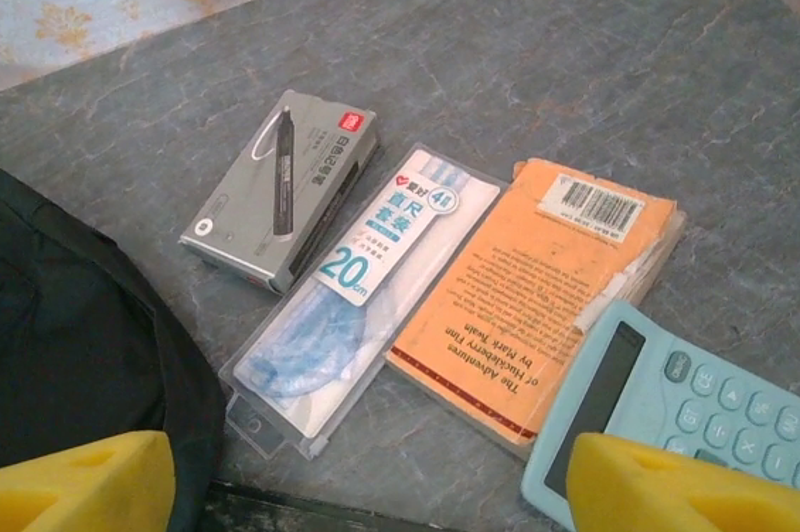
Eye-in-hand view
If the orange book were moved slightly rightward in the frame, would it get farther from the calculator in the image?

No

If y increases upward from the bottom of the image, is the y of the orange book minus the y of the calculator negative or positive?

Positive

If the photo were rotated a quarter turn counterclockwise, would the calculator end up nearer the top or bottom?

Top

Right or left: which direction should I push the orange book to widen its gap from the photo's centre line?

Right

